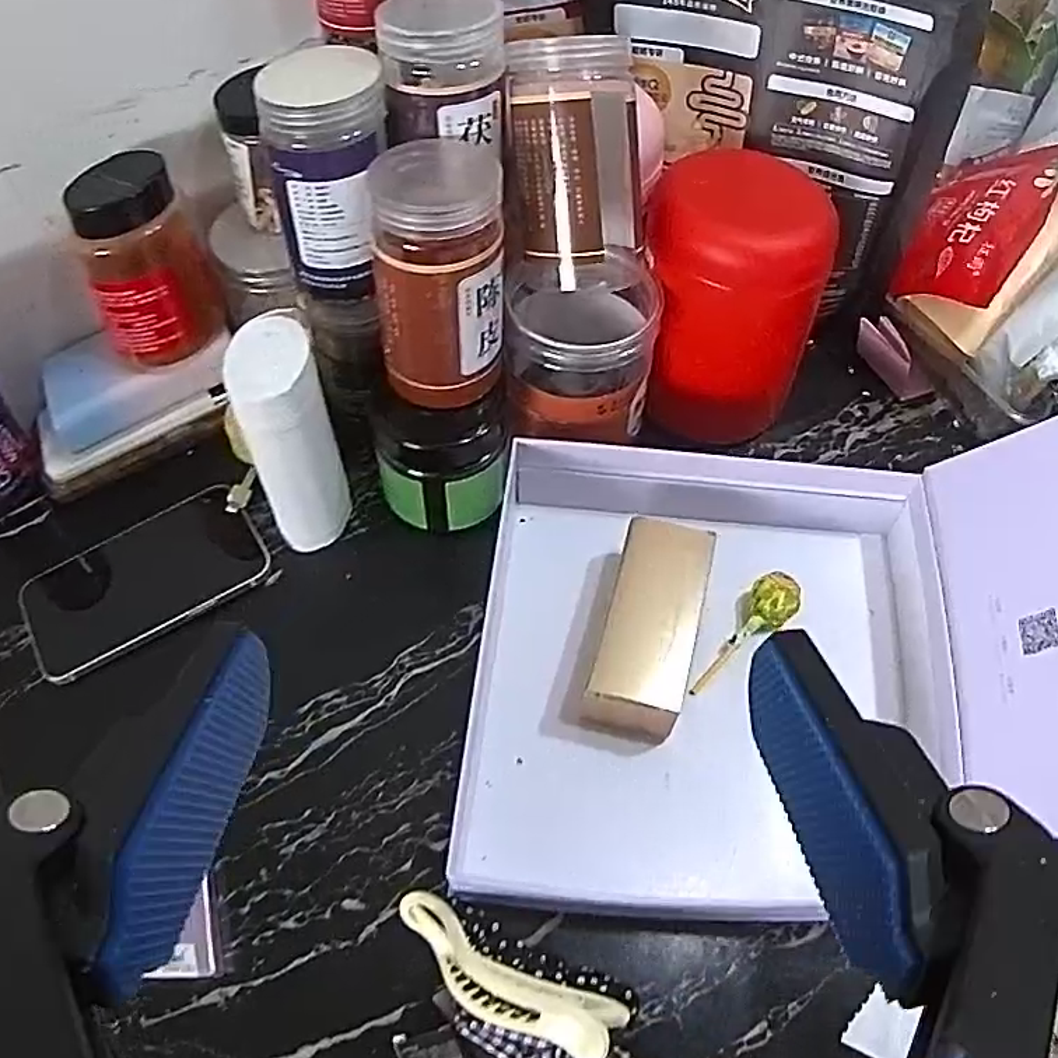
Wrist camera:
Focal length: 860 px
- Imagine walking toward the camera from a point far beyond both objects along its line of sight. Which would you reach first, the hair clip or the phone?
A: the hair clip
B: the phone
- B: the phone
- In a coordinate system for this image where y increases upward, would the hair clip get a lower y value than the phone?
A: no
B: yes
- B: yes
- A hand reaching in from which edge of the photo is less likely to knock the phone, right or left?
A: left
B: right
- B: right
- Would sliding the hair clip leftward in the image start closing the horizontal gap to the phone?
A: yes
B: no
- A: yes
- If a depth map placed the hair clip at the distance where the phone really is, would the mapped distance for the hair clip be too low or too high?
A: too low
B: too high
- B: too high
